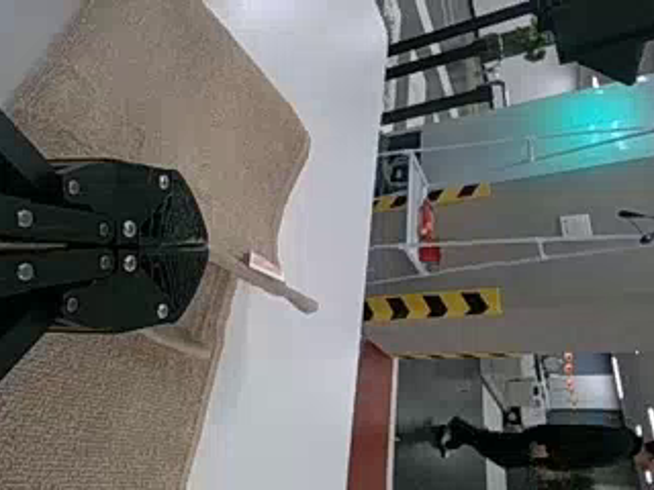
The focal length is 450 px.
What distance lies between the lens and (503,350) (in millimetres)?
2485

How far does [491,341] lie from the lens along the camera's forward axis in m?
2.38

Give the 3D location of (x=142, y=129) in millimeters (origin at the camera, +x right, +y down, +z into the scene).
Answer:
(-110, -69, 271)

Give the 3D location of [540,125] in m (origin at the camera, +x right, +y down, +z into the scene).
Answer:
(1.168, -0.654, 2.340)

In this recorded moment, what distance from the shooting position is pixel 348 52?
23.07 inches

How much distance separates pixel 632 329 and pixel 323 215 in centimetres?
219.1

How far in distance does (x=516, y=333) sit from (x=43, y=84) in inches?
93.00

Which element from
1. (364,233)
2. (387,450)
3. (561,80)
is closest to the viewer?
(364,233)

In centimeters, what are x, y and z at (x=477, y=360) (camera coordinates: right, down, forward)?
(210.7, 161.6, 608.1)

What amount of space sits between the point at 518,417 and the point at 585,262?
24.127 feet

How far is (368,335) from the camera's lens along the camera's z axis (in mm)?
2539

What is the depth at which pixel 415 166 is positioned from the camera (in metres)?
2.14

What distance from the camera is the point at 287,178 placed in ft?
1.28

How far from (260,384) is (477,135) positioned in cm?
245.0

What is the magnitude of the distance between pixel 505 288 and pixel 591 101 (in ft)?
3.90

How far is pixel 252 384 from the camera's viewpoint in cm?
33.8

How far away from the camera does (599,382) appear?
1192.5cm

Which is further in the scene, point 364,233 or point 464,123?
point 464,123

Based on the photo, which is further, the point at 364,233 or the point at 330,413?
the point at 364,233

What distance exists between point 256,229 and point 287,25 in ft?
0.77

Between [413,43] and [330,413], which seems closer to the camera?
[330,413]

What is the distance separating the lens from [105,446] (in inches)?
8.84

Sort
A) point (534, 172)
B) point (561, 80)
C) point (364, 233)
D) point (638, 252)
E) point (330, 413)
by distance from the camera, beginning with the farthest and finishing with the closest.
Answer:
point (561, 80) > point (534, 172) > point (638, 252) > point (364, 233) > point (330, 413)
